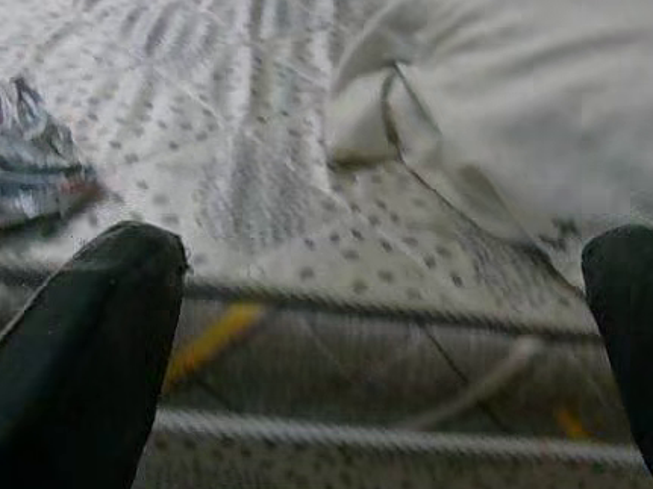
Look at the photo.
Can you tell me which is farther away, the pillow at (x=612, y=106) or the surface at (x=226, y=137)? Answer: surface at (x=226, y=137)
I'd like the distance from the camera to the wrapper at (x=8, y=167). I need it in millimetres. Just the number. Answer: 301
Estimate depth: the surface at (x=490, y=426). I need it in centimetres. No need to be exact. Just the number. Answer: 32
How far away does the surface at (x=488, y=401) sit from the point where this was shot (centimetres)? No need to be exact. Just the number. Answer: 32
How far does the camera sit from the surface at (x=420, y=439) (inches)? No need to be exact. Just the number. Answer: 13
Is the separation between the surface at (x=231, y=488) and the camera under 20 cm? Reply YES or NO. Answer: NO
